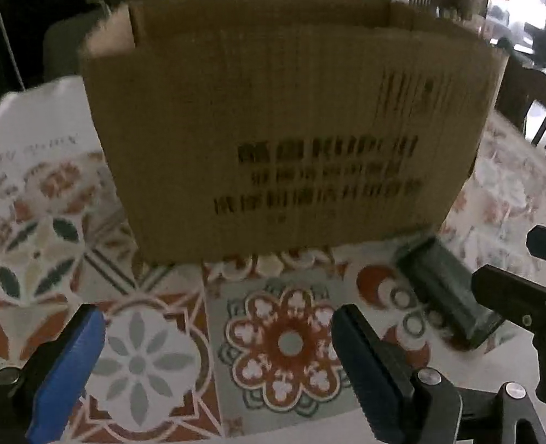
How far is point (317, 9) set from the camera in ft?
0.782

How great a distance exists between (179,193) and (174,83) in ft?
0.209

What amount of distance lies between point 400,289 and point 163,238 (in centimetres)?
16.0

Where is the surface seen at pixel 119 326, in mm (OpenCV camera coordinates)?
(-95, 67, 189)

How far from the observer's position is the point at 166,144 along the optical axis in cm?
15.1

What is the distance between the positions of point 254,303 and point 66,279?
0.451 ft

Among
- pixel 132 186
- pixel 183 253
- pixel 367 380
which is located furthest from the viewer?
pixel 183 253

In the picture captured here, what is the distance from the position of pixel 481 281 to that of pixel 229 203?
0.139 meters

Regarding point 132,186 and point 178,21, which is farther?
point 178,21

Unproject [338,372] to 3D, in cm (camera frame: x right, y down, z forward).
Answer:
(4.0, 8.5, 17.7)

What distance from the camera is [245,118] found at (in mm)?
149

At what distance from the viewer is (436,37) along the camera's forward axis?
0.132m

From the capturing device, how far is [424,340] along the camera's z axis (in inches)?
7.46

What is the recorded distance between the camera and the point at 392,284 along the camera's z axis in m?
0.219

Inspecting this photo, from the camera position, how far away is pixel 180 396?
0.532 feet

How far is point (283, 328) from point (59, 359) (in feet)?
0.461

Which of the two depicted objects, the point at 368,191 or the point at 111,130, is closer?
the point at 111,130

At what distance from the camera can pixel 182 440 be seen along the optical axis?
0.145m

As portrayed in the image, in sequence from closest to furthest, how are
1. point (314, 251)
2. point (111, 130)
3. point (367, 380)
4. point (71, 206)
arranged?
point (367, 380), point (111, 130), point (314, 251), point (71, 206)

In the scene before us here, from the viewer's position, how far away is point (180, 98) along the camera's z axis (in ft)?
0.442

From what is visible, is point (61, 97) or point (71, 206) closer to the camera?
point (71, 206)

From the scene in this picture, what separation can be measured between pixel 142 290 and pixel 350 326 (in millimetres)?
155

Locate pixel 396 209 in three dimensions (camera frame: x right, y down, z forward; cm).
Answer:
(8.5, -0.8, 22.0)
